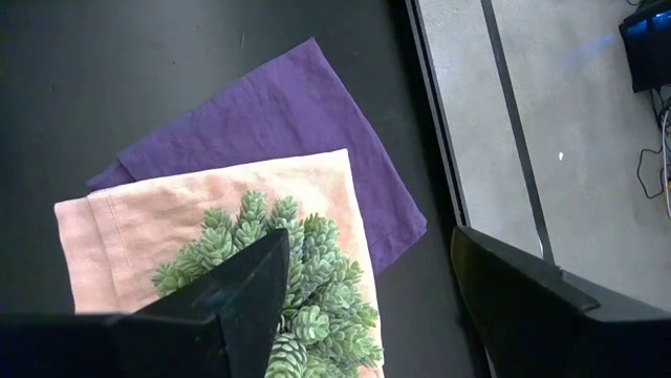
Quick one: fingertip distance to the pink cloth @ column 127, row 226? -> About 232 mm
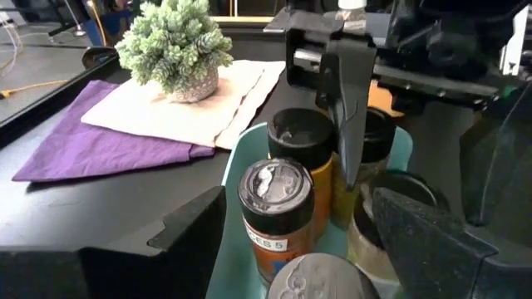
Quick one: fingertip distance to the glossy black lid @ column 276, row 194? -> About 41 mm
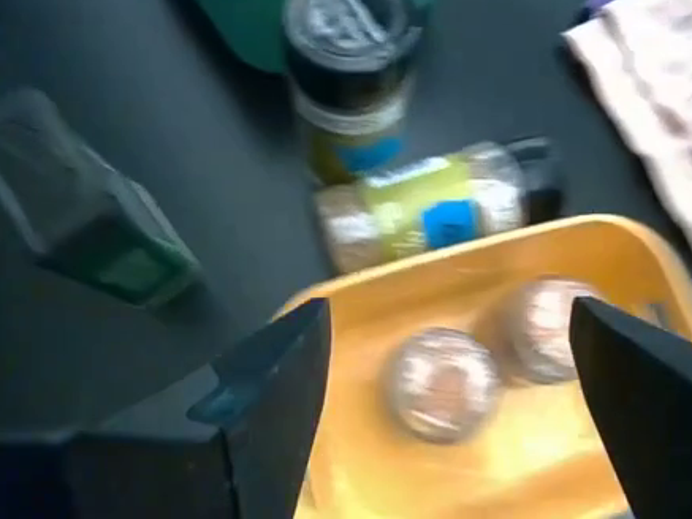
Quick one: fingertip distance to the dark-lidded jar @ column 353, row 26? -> About 103 mm
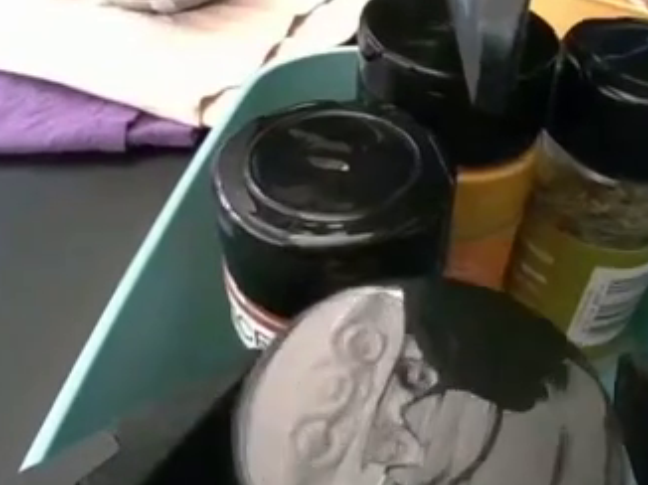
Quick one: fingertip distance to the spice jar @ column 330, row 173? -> About 40 mm
